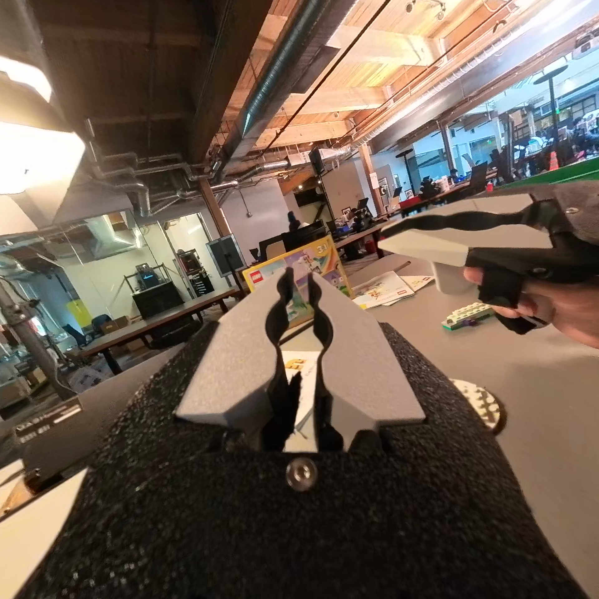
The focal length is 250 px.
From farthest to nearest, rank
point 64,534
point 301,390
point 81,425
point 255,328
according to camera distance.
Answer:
1. point 81,425
2. point 301,390
3. point 255,328
4. point 64,534

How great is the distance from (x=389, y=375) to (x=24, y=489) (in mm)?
519

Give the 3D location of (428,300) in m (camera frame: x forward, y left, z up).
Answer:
(0.399, -0.205, -0.001)

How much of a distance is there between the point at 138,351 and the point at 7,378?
206.6 cm

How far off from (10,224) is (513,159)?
2.300 metres

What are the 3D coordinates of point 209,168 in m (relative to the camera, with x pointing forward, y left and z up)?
(4.867, 1.737, 2.546)

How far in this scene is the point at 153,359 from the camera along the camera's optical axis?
1.506 feet

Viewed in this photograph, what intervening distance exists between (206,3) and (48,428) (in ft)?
12.764

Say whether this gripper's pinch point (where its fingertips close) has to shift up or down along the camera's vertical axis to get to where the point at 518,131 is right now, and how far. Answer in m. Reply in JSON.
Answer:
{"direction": "up", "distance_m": 3.131}

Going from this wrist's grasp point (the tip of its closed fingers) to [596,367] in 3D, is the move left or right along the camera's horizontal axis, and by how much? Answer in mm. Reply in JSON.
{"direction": "right", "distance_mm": 215}

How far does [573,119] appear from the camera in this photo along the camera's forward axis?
426.2cm

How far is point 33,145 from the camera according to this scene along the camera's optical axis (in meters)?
0.330

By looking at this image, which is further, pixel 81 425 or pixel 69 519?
pixel 81 425

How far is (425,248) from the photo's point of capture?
7.09 inches

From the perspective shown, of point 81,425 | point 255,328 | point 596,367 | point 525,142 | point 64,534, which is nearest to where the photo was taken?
point 64,534

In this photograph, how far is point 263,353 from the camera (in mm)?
82

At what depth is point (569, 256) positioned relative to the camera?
13.8cm

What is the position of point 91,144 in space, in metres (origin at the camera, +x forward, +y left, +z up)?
(3.056, 2.529, 1.888)

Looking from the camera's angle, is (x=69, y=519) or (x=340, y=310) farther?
(x=340, y=310)

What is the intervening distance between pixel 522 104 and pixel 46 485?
7.379 m

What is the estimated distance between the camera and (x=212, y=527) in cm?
4.3

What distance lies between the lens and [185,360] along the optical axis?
79 mm

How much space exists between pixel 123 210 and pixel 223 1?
3201mm

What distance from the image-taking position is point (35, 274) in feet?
16.361

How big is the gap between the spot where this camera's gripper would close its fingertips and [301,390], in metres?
0.175

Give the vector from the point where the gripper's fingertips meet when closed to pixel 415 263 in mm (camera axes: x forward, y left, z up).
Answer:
(480, -291, 76)
